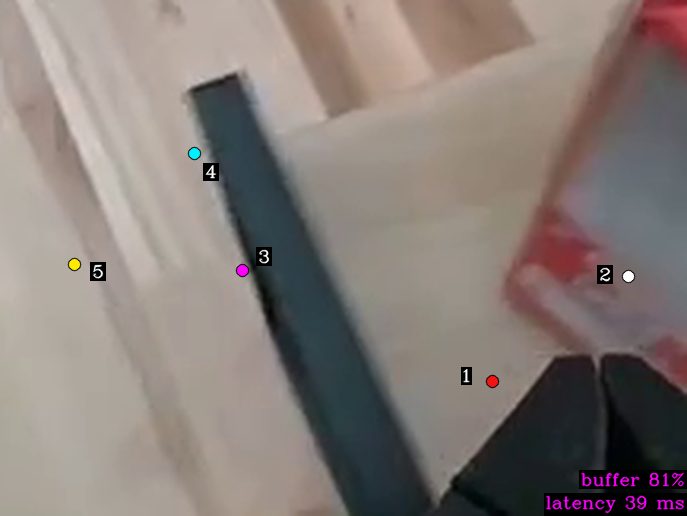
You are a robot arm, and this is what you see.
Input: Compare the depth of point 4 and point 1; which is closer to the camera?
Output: Point 1.
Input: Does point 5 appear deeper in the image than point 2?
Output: Yes.
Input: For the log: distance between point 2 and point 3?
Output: 218 millimeters.
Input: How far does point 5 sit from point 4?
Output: 58 millimeters.
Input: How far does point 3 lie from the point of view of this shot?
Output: 375 millimeters.
